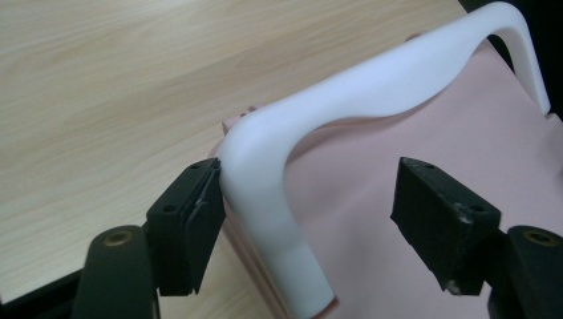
Input: What is the direct line distance between point (225, 64) and the handle at (266, 200)? (in millimetres)
Output: 243
Input: What is the direct line distance between point (4, 213) and point (199, 208)? (in millimetres)
Output: 234
Input: What is the direct line distance between point (1, 117) and point (385, 110)? (in millimetres)
Output: 294
Input: What is the direct line distance between point (266, 21) and point (47, 234)? (in millimetres)
Output: 294
Input: Depth of the handle at (266, 200) from the viewer? (in millimetres)
Output: 96
Input: Depth estimate for point (47, 234), please. (in millimetres)
Output: 218
Input: Quick one: depth of point (266, 21)? (in millimetres)
Output: 333
